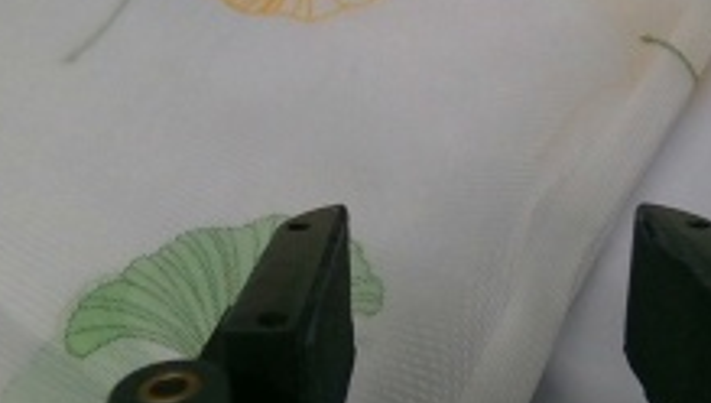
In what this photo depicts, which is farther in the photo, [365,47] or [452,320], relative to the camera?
[365,47]

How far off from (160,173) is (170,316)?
3.3 centimetres

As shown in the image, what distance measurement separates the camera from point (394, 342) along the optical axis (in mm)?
117

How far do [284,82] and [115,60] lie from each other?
4.0 centimetres

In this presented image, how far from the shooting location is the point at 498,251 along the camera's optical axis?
0.128m

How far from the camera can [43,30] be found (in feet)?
0.580

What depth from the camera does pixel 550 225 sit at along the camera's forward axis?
0.130 metres

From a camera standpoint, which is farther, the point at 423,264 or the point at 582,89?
the point at 582,89

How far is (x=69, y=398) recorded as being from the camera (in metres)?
0.122

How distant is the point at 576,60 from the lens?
0.526 ft

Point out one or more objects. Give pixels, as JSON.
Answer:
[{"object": "hem", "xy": [589, 212]}]

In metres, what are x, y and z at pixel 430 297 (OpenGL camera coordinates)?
(0.013, -0.017, -0.122)

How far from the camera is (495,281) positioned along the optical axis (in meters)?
0.124

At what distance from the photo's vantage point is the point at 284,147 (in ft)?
0.507

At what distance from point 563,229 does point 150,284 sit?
7.9 centimetres

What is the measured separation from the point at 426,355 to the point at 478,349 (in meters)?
0.013

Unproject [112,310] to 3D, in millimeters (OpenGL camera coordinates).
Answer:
(-45, -21, -138)

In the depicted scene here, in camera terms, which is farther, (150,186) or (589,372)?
(150,186)
